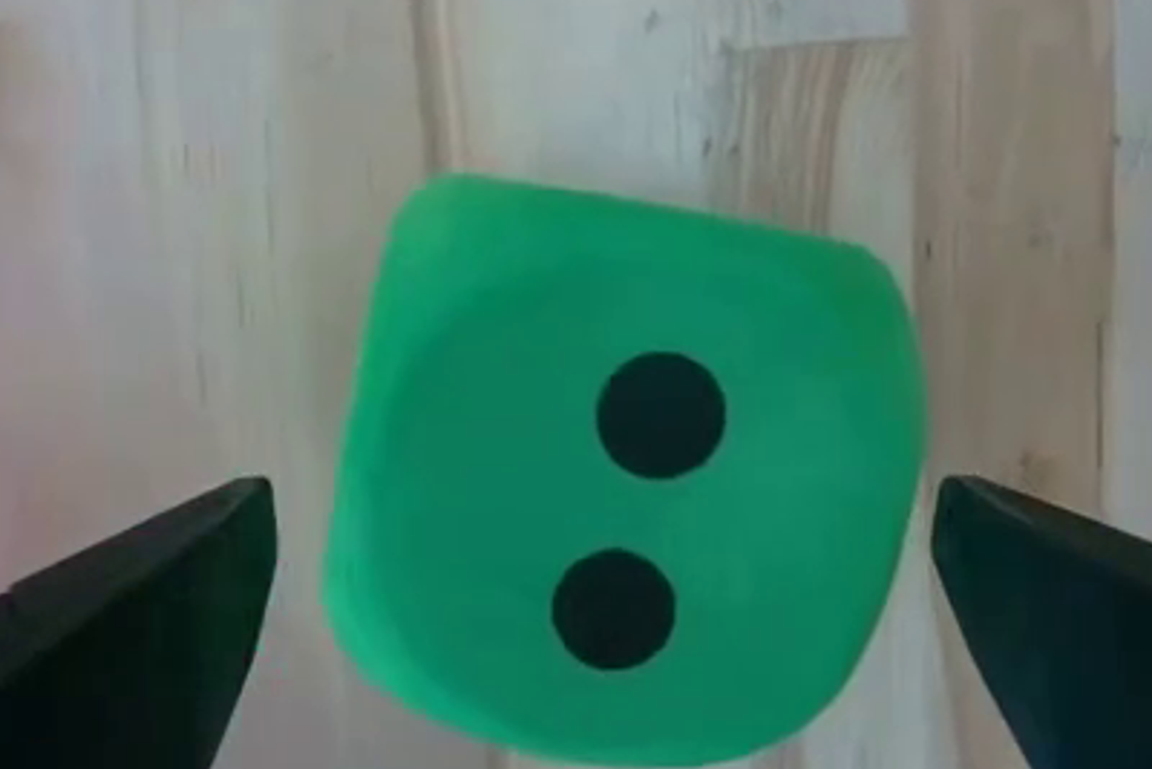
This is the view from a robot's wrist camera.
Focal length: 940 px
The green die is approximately 7.5 cm in width.
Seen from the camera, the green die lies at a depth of 12.1 cm.
